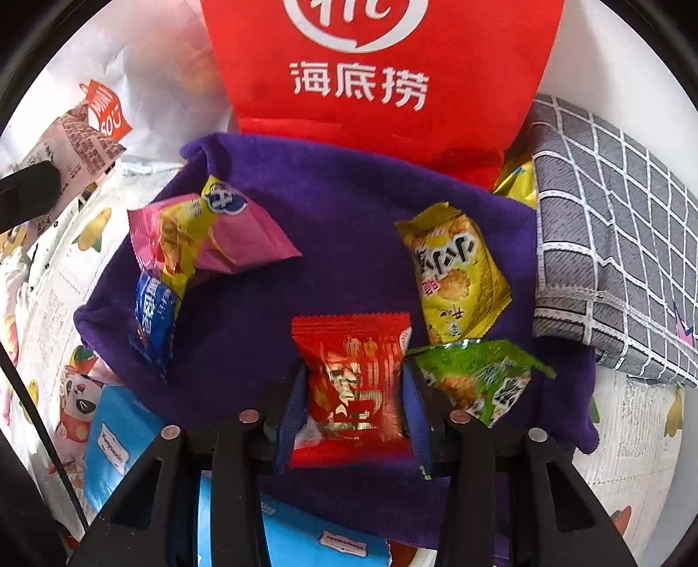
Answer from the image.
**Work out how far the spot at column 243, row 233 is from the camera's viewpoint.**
0.144 m

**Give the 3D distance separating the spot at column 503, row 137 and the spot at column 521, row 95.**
0.035 m

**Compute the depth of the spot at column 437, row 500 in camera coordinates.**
0.110 m

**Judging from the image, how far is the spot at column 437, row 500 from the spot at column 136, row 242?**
0.253 m

